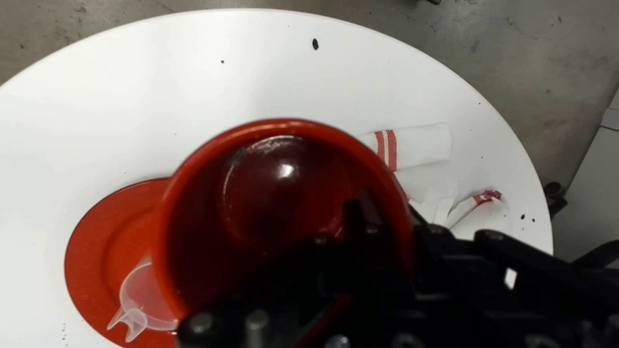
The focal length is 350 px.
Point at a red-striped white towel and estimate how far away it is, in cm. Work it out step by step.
Pixel: (409, 146)
Edges: (403, 127), (409, 167)
Apparent size = √((409 − 403)² + (167 − 127)²) = 40 px
Actual size ≈ 4.8 cm
Distance = focal length × actual size ÷ apparent size = 350 × 4.8 ÷ 40 = 42.0 cm
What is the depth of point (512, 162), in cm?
46.0
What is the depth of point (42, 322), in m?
0.460
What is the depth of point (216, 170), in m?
0.170
